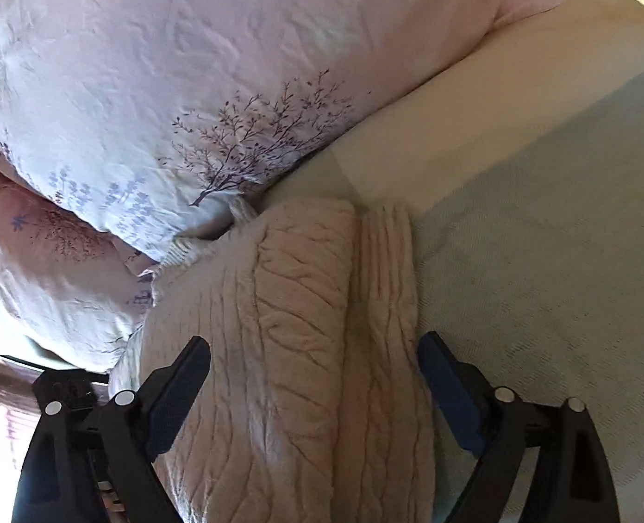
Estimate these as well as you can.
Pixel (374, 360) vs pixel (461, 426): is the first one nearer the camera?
No.
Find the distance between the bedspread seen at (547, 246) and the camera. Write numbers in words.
Eight centimetres.
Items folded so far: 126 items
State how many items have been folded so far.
126 items
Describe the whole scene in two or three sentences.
A folded beige cable-knit item lies on a bed covered in pale yellow and grey-green fabric. Pale pink pillows printed with branches and small plants rest beside it. Two black gripper fingers reach in from the bottom of the view.
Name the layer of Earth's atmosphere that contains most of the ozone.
The stratosphere
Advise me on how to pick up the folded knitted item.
Grip several layers gently, avoid snagging
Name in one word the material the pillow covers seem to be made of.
Fabric
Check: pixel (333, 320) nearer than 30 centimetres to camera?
Yes.
